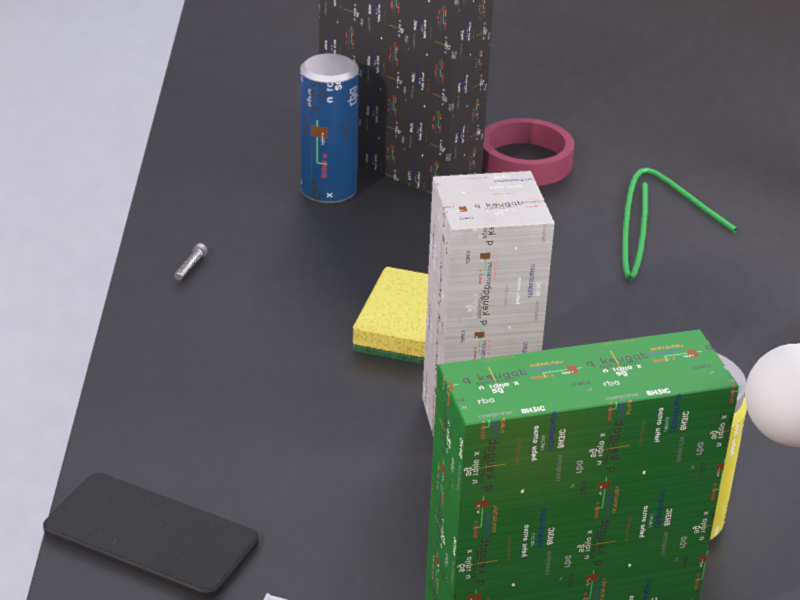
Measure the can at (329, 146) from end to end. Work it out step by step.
Actual span ≈ 14.0 cm
Opposite edges: (329, 54), (329, 203)
Span in the image = 203 - 54 = 149 px
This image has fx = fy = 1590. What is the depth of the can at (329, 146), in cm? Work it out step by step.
Distance from the camera = focal length × actual span / span in the image = 1590 × 14.0 / 149 = 149.4 cm
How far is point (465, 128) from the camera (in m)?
1.48
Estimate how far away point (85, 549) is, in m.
1.10
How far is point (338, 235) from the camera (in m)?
1.45
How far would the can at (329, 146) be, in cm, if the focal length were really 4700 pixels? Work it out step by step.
Distance from the camera = focal length × actual span / span in the image = 4700 × 14.0 / 149 = 441.6 cm
